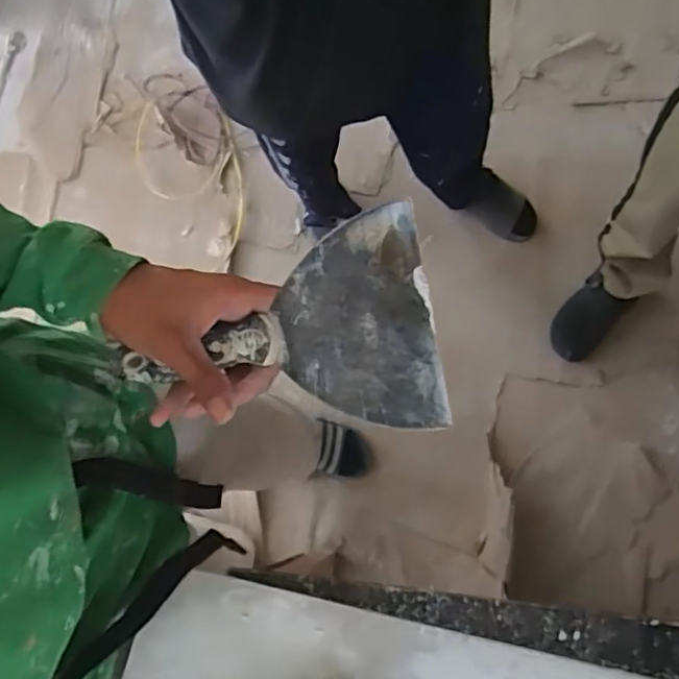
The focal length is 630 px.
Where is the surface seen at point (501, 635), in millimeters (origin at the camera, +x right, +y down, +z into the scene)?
(132, 241, 516)

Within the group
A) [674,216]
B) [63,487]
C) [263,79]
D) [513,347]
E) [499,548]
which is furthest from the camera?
[513,347]

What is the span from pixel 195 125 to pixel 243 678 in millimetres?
1374

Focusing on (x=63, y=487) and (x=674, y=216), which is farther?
(x=674, y=216)

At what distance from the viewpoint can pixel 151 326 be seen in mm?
388

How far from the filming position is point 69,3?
5.426 ft

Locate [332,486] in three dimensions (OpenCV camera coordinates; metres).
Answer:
(-0.013, 0.300, 1.311)

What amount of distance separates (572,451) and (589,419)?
0.082m

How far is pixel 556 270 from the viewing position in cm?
140.0

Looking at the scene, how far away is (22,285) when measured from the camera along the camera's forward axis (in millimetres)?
396

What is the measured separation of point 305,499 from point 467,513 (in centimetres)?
33.0

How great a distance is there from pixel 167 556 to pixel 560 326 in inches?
42.32

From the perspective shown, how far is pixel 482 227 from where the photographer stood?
4.743 ft

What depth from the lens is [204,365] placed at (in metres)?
0.392

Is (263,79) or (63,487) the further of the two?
(263,79)

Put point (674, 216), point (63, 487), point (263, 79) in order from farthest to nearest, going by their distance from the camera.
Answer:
point (674, 216) > point (263, 79) > point (63, 487)

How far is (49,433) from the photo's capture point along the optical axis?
0.391 metres

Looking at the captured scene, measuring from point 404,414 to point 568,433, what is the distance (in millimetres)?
1048

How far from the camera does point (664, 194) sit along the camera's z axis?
875 millimetres

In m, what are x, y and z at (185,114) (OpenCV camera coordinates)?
(-0.382, -0.562, 1.595)

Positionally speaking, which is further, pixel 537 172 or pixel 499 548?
pixel 537 172

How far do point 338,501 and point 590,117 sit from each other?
109.7 cm

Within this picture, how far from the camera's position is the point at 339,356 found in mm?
406
